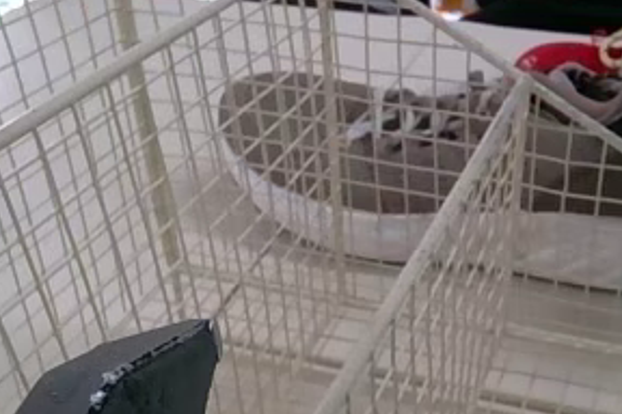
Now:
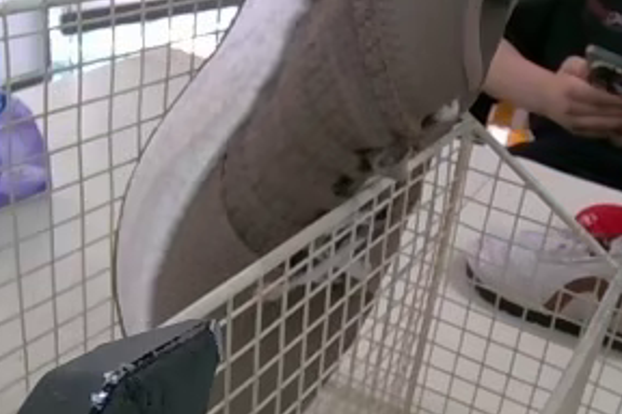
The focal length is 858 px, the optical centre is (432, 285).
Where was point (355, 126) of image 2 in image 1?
moved
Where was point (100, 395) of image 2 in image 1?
on the gripper
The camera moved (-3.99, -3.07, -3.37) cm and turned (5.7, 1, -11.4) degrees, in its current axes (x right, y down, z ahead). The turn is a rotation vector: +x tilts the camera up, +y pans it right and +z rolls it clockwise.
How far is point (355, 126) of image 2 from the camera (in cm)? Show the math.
Same point in image 1: it moved, so can't triangulate
Depth by eye ≈ 23.7 cm
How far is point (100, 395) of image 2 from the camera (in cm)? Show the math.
Same point in image 1: it moves with the camera, so can't triangulate
Depth by eye ≈ 7.1 cm
